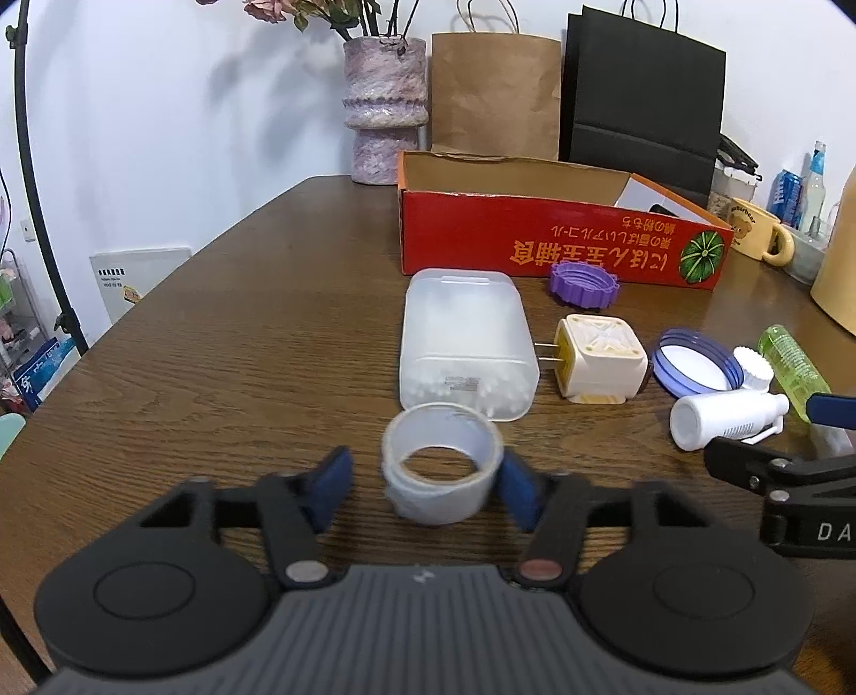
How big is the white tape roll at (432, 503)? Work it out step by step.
Physical size ≈ 4.2 cm
Edge pixels: (381, 464), (499, 464)
Size in the image = 499 - 381 = 118 px
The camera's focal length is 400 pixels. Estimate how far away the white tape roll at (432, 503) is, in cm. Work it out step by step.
Depth = focal length * physical size / size in the image = 400 * 4.2 / 118 = 14.2 cm
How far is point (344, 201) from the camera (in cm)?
51.0
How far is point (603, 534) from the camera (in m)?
0.14
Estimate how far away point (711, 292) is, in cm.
33.7
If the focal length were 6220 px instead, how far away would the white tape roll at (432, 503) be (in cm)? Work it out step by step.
Depth = focal length * physical size / size in the image = 6220 * 4.2 / 118 = 221.4 cm
